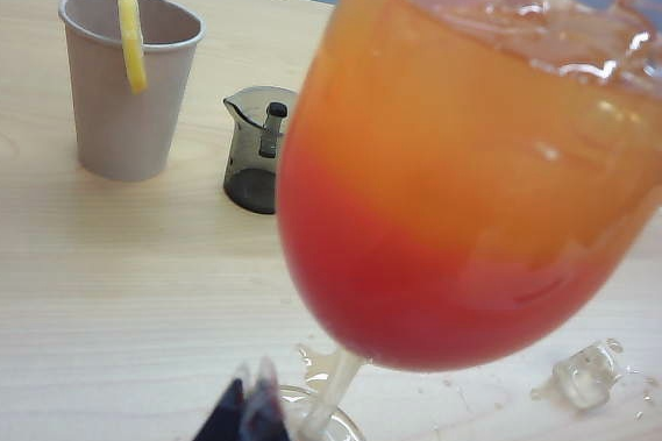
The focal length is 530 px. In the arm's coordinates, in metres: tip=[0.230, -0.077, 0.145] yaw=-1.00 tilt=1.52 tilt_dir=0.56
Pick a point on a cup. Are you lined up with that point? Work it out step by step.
Cup: pixel (125, 129)
Where the gripper would land if lowered straight down: below the image
Error right in the image ≈ -0.078 m
Error up in the image ≈ 0.206 m
Image right, in the arm's axes = (cos(yaw), sin(yaw)) = (cos(-1.00), sin(-1.00)) = (0.540, -0.841)
Image up, in the arm's axes = (-sin(yaw), cos(yaw)) = (0.841, 0.540)
Move = error right × image right + error up × image up = -0.078 × (0.540, -0.841) + 0.206 × (0.841, 0.540) = (0.131, 0.177) m
New position = tip + move = (0.230, -0.077) + (0.131, 0.177) = (0.361, 0.100) m
Distance to move = √(0.131² + 0.177²) = 0.220 m
Lined up (within 0.02 m)? 0.220 ≥ 0.02, so no
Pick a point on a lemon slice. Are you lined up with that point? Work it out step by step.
Lemon slice: pixel (130, 28)
Where the gripper would land if lowered straight down: below the image
Error right in the image ≈ -0.070 m
Error up in the image ≈ 0.173 m
Image right, in the arm's axes = (cos(yaw), sin(yaw)) = (cos(-1.00), sin(-1.00)) = (0.540, -0.841)
Image up, in the arm's axes = (-sin(yaw), cos(yaw)) = (0.841, 0.540)
Move = error right × image right + error up × image up = -0.070 × (0.540, -0.841) + 0.173 × (0.841, 0.540) = (0.108, 0.152) m
New position = tip + move = (0.230, -0.077) + (0.108, 0.152) = (0.338, 0.075) m
Distance to move = √(0.108² + 0.152²) = 0.186 m
Lined up (within 0.02 m)? 0.186 ≥ 0.02, so no
